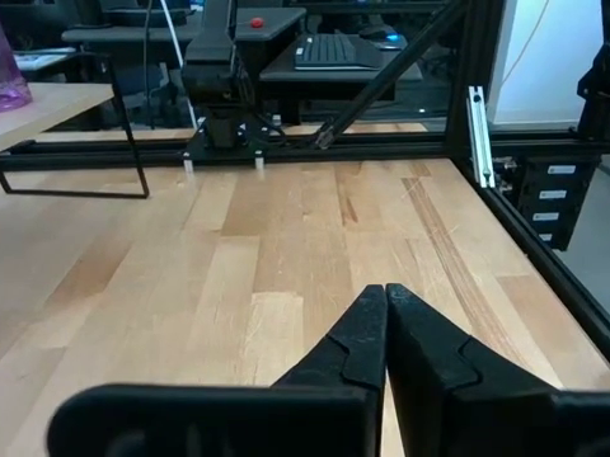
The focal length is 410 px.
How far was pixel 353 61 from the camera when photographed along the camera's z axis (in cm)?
90.6

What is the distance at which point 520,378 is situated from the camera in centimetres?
5.7

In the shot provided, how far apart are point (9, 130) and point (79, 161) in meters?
0.318

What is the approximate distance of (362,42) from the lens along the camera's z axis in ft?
3.611

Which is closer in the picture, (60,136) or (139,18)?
(60,136)

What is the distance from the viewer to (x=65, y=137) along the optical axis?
0.724 m

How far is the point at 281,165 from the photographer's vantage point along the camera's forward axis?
0.643m

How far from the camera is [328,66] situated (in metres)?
0.872

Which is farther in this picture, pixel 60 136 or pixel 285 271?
pixel 60 136

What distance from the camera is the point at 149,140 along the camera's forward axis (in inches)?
27.65

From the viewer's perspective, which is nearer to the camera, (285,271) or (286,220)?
(285,271)

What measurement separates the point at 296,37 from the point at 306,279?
3.142 feet

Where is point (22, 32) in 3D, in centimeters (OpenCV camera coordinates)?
(-127.2, -88.6, 193.9)

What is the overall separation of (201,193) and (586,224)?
7.218ft

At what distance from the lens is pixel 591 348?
0.310 meters

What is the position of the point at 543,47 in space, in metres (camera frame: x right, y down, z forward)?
(1.505, -1.145, 2.490)

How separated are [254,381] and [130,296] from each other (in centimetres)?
16.1

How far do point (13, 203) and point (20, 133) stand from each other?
0.249 metres

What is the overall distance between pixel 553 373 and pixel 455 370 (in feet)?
0.974

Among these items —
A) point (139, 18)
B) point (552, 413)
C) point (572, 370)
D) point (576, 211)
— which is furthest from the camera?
point (139, 18)

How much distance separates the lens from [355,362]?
2.51 inches

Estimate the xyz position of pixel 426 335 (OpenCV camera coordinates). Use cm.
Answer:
(2.2, 1.9, 7.3)

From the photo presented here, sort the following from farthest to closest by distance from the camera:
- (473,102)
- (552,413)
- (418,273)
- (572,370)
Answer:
(473,102) → (418,273) → (572,370) → (552,413)
